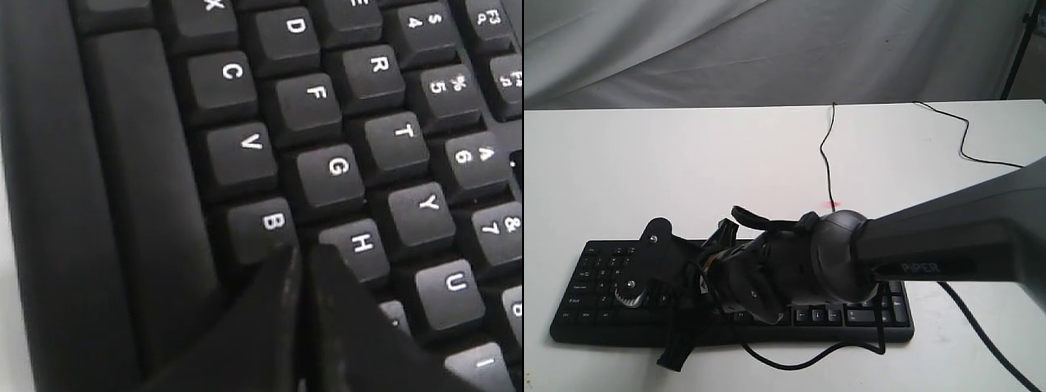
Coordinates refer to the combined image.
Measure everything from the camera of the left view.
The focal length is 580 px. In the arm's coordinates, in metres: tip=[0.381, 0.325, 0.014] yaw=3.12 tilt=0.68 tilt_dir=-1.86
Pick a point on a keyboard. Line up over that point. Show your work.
Keyboard: pixel (321, 99)
Going straight down, the gripper lands at: (297, 318)
Offset right in the image ≈ 0.006 m
Offset up in the image ≈ 0.052 m
Image right, in the arm's axes = (cos(yaw), sin(yaw)) = (cos(3.12), sin(3.12)) = (-1.000, 0.022)
Image up, in the arm's axes = (-sin(yaw), cos(yaw)) = (-0.022, -1.000)
Move = offset right × image right + offset up × image up = 0.006 × (-1.000, 0.022) + 0.052 × (-0.022, -1.000) = (-0.007, -0.052) m
New position = tip + move = (0.381, 0.325) + (-0.007, -0.052) = (0.374, 0.273) m
Length of the move = √((-0.007)² + (-0.052)²) = 0.052 m
Lined up already (within 0.02 m)? 0.052 ≥ 0.02, so no
